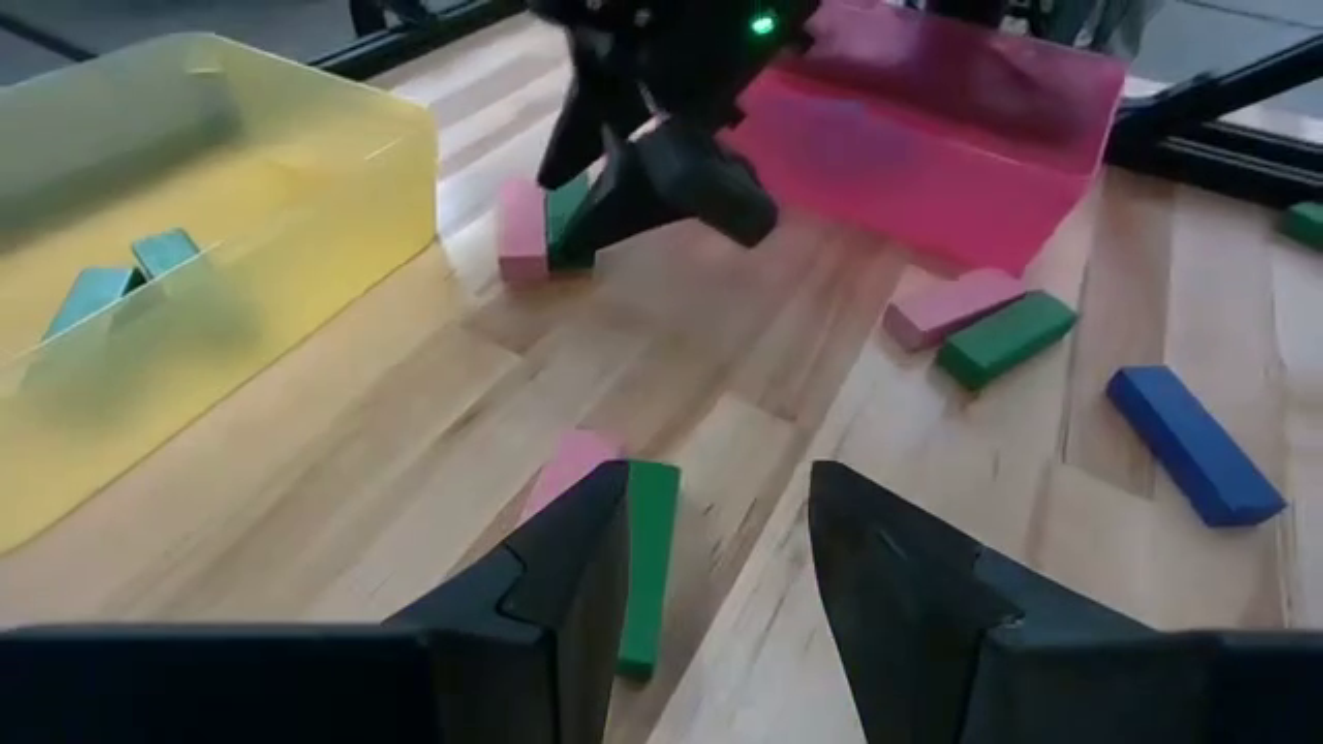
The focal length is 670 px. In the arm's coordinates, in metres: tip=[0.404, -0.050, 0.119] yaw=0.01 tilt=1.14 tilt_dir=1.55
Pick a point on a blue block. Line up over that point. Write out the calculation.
Blue block: at (1233, 497)
Where the gripper would land: below the image
Offset right in the image ≈ 0.219 m
Offset up in the image ≈ 0.089 m
Image right, in the arm's axes = (cos(yaw), sin(yaw)) = (cos(0.01), sin(0.01)) = (1.000, 0.010)
Image up, in the arm's axes = (-sin(yaw), cos(yaw)) = (-0.010, 1.000)
Move = offset right × image right + offset up × image up = 0.219 × (1.000, 0.010) + 0.089 × (-0.010, 1.000) = (0.218, 0.091) m
Goal = tip + move = (0.404, -0.050) + (0.218, 0.091) = (0.622, 0.041) m
Distance to move = √(0.218² + 0.091²) = 0.236 m
Lined up to begin with (within 0.02 m)? 0.236 ≥ 0.02, so no
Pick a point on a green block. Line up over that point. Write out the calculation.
Green block: at (1026, 327)
Where the gripper would land: below the image
Offset right in the image ≈ 0.171 m
Offset up in the image ≈ 0.184 m
Image right, in the arm's axes = (cos(yaw), sin(yaw)) = (cos(0.01), sin(0.01)) = (1.000, 0.010)
Image up, in the arm's axes = (-sin(yaw), cos(yaw)) = (-0.010, 1.000)
Move = offset right × image right + offset up × image up = 0.171 × (1.000, 0.010) + 0.184 × (-0.010, 1.000) = (0.169, 0.186) m
Goal = tip + move = (0.404, -0.050) + (0.169, 0.186) = (0.573, 0.136) m
Distance to move = √(0.169² + 0.186²) = 0.251 m
Lined up to begin with (within 0.02 m)? 0.251 ≥ 0.02, so no
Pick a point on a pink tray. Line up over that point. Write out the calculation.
Pink tray: at (902, 135)
Where the gripper would land: below the image
Offset right in the image ≈ 0.113 m
Offset up in the image ≈ 0.268 m
Image right, in the arm's axes = (cos(yaw), sin(yaw)) = (cos(0.01), sin(0.01)) = (1.000, 0.010)
Image up, in the arm's axes = (-sin(yaw), cos(yaw)) = (-0.010, 1.000)
Move = offset right × image right + offset up × image up = 0.113 × (1.000, 0.010) + 0.268 × (-0.010, 1.000) = (0.110, 0.269) m
Goal = tip + move = (0.404, -0.050) + (0.110, 0.269) = (0.514, 0.219) m
Distance to move = √(0.110² + 0.269²) = 0.291 m
Lined up to begin with (within 0.02 m)? 0.291 ≥ 0.02, so no
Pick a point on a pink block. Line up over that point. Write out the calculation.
Pink block: at (925, 317)
Where the gripper would land: below the image
Offset right in the image ≈ 0.122 m
Offset up in the image ≈ 0.190 m
Image right, in the arm's axes = (cos(yaw), sin(yaw)) = (cos(0.01), sin(0.01)) = (1.000, 0.010)
Image up, in the arm's axes = (-sin(yaw), cos(yaw)) = (-0.010, 1.000)
Move = offset right × image right + offset up × image up = 0.122 × (1.000, 0.010) + 0.190 × (-0.010, 1.000) = (0.120, 0.191) m
Goal = tip + move = (0.404, -0.050) + (0.120, 0.191) = (0.524, 0.141) m
Distance to move = √(0.120² + 0.191²) = 0.226 m
Lined up to begin with (within 0.02 m)? 0.226 ≥ 0.02, so no
